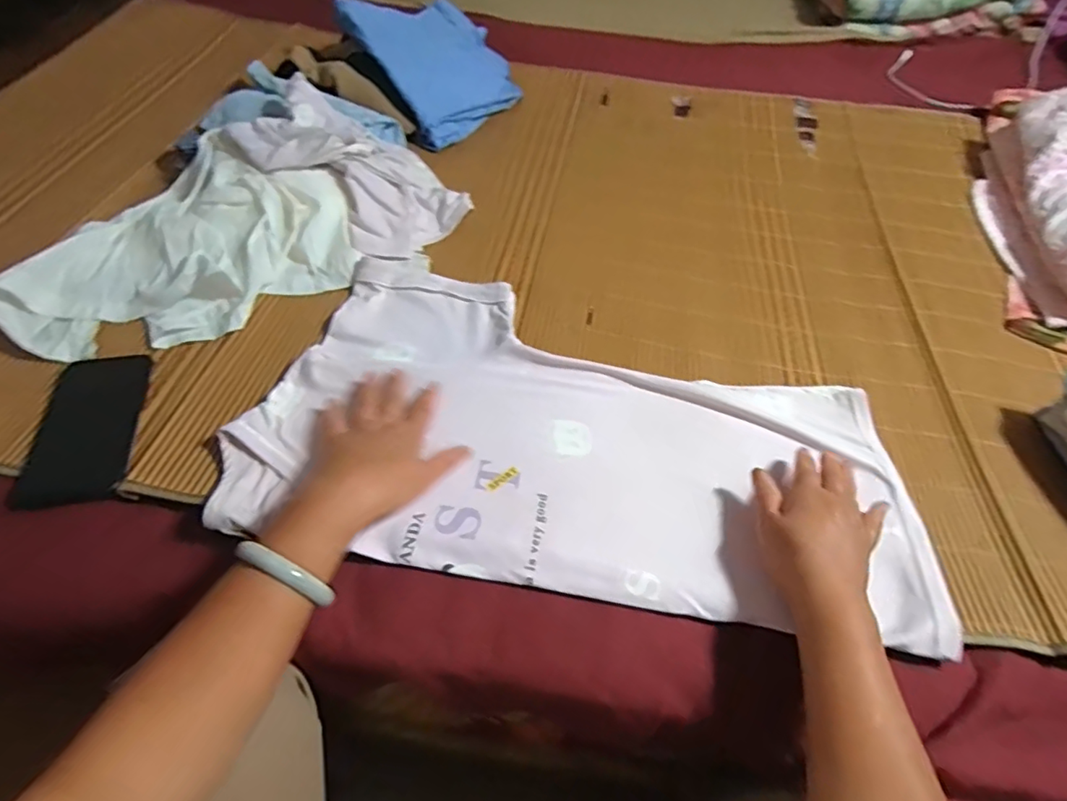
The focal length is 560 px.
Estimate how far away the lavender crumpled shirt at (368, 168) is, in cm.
74.2
